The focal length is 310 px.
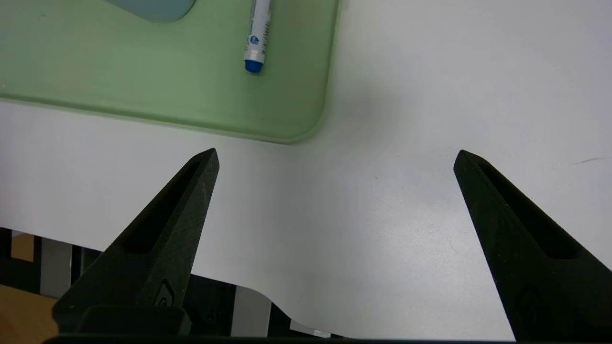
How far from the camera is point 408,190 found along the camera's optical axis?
0.837ft

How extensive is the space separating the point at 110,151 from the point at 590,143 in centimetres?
41.1

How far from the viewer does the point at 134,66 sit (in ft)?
0.943

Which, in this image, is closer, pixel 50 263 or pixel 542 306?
pixel 542 306

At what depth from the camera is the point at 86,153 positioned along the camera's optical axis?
0.312 meters

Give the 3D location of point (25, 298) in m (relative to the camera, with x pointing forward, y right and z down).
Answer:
(0.491, -0.451, 0.199)

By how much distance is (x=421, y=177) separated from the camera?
25.2 cm

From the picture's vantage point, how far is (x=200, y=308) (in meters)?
0.445

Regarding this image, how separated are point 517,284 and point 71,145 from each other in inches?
15.03

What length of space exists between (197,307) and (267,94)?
1.116 feet

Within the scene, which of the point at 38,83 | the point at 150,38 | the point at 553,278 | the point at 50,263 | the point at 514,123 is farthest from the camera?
the point at 50,263

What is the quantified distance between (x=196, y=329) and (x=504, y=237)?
461mm

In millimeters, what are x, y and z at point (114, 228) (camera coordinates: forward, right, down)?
(317, -200, 56)

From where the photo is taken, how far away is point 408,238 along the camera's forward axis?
0.260m

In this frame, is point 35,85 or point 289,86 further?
point 35,85

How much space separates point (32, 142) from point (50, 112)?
4.0 centimetres

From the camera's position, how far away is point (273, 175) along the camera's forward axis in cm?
27.6

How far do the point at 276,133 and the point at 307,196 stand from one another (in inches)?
2.42

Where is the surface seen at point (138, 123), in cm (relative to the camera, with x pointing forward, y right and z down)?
(29.6, -16.2, -4.9)

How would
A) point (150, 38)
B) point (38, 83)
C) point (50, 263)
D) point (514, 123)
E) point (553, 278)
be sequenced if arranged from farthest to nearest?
point (50, 263) > point (38, 83) > point (150, 38) > point (514, 123) > point (553, 278)

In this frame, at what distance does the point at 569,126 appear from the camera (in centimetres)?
22.7

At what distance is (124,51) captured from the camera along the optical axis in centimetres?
28.7

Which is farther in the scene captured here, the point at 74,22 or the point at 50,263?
the point at 50,263
